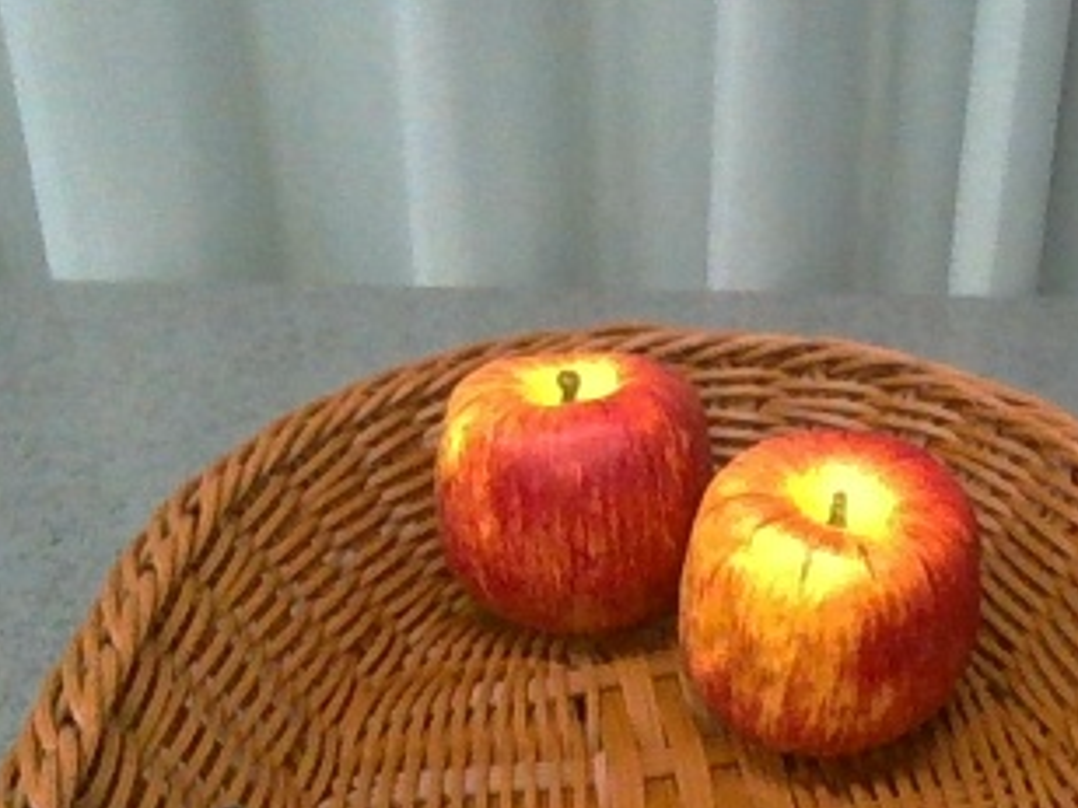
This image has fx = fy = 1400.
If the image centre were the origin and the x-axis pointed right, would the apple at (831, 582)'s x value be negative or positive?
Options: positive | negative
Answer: positive
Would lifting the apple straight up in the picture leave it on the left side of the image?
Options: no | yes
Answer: no
